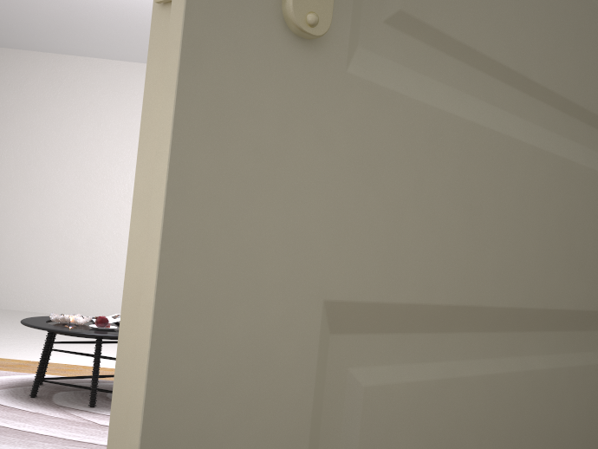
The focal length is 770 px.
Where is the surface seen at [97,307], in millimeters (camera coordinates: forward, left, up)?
(9539, 2496, -1027)

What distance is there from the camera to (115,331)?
15.2 feet

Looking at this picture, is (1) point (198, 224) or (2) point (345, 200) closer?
(1) point (198, 224)

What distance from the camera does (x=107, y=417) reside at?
420cm

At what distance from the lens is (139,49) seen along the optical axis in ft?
29.6

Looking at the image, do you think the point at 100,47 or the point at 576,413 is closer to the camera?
the point at 576,413

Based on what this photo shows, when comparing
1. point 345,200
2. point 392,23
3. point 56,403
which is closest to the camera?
point 345,200

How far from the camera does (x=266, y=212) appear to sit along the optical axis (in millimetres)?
377

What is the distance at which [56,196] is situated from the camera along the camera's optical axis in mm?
9582

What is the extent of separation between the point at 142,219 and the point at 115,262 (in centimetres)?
949

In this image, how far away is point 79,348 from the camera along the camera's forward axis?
6.80 m

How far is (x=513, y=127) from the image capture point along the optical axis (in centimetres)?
57

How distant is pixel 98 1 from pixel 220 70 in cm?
751

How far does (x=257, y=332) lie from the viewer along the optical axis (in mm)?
376

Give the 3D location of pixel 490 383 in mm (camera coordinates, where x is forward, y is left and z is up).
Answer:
(563, -142, -118)

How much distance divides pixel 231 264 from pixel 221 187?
37 millimetres

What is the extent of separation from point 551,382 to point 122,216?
365 inches

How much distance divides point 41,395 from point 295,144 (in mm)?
4606

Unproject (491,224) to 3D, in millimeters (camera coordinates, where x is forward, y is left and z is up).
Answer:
(542, -137, 0)

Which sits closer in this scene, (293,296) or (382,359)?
(293,296)

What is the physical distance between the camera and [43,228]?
9.56 metres

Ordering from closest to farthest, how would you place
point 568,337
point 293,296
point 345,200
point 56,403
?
1. point 293,296
2. point 345,200
3. point 568,337
4. point 56,403

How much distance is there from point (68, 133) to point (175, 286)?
9760 millimetres
